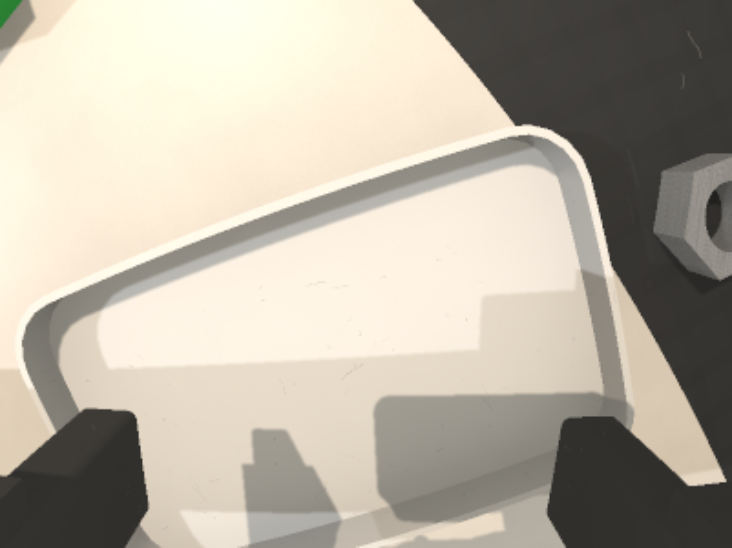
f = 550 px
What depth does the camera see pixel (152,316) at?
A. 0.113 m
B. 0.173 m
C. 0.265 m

B. 0.173 m

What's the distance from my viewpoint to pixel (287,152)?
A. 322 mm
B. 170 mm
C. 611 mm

B. 170 mm

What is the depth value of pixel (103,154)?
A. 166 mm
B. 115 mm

A. 166 mm

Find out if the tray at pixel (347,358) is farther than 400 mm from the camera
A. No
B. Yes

A. No

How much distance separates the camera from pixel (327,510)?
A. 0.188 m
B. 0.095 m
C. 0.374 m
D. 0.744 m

A. 0.188 m

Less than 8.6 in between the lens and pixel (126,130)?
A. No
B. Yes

B. Yes

